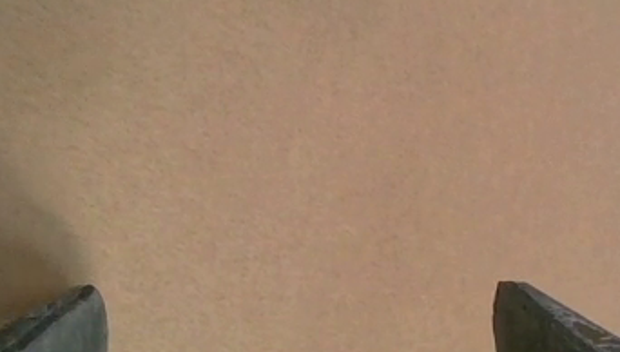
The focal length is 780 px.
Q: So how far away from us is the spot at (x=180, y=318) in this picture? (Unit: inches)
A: 6 in.
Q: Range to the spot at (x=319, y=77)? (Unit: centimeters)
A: 17 cm.
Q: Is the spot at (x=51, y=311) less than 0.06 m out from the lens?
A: No.
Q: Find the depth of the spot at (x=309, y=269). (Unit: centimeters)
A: 18 cm.
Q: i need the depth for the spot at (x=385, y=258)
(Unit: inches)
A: 8 in.
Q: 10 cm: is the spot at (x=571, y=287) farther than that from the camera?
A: Yes.
